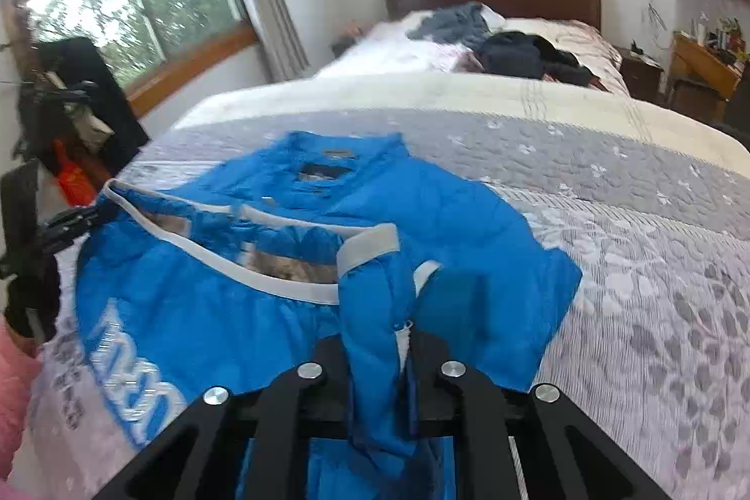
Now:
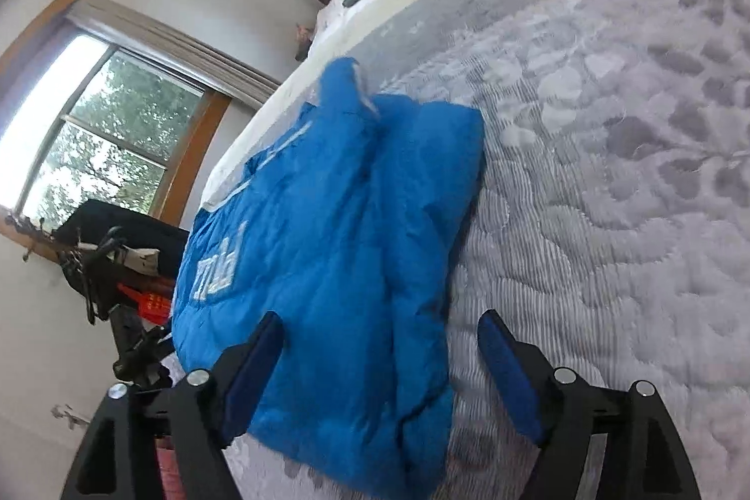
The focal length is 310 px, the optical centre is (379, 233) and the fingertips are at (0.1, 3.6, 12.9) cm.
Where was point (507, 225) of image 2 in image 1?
[560, 358]
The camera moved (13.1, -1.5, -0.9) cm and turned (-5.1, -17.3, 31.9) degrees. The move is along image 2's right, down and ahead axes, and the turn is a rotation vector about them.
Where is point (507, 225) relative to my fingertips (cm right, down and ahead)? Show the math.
Same point in image 1: (560, 358)
Lens distortion: too large to triangulate
Estimated depth: about 13.5 cm
Right of the camera: about 6.0 cm
Down from the camera: about -0.3 cm
Offset = (right, down, depth) - fingertips = (6.0, -0.3, 13.5) - (0.1, 3.6, 12.9) = (5.9, -3.9, 0.6) cm
Is that point where the fingertips would close? no
